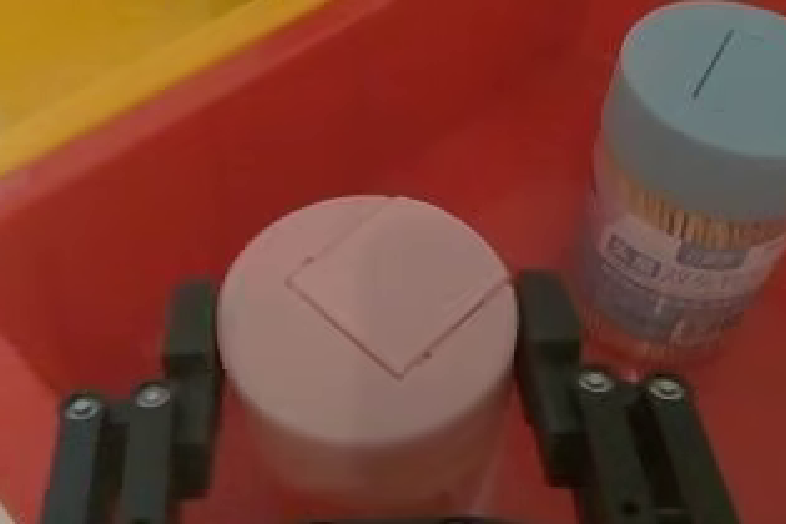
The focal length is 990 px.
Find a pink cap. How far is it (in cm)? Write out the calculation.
Position in the image: (365, 310)
Edges: (220, 351), (512, 351)
Apparent span = 512 - 220 = 292 px
Physical span ≈ 4.7 cm
Distance from the camera = focal length * physical span / apparent span = 990 * 4.7 / 292 = 15.9 cm
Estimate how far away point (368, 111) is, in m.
0.259
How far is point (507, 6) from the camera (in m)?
0.281
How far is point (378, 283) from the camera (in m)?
0.165
